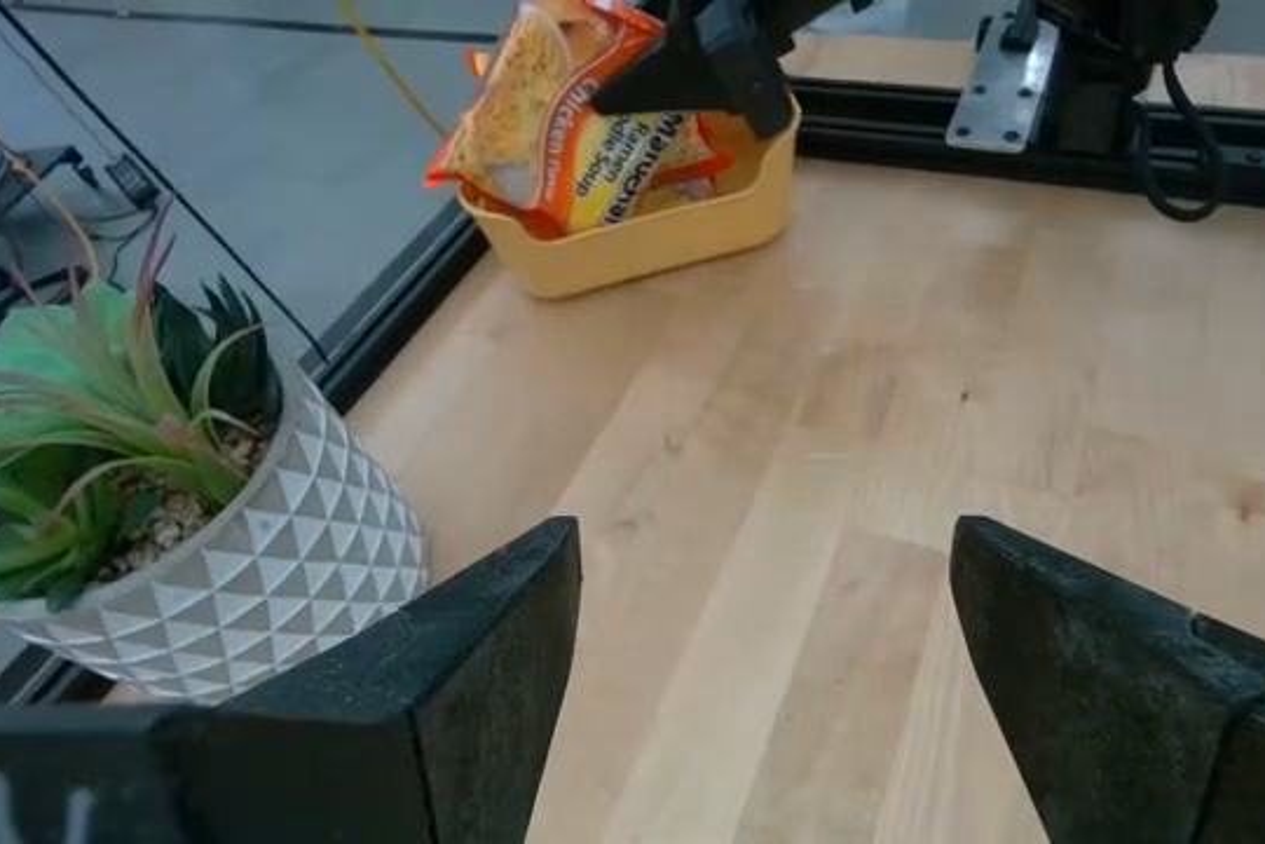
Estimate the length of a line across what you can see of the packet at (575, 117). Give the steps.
Physical size ≈ 14.6 cm
Endpoints: (486, 86), (720, 170)
Size in pixels = √((720 - 486)² + (170 - 86)²) = 249 px
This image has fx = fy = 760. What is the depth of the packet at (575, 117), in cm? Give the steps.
Distance = focal length · physical size / size in pixels = 760 · 14.6 / 249 = 44.6 cm
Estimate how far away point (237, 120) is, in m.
2.678
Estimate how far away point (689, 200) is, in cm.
47.8
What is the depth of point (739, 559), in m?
0.351
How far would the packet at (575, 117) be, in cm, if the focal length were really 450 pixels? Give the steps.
Distance = focal length · physical size / size in pixels = 450 · 14.6 / 249 = 26.4 cm
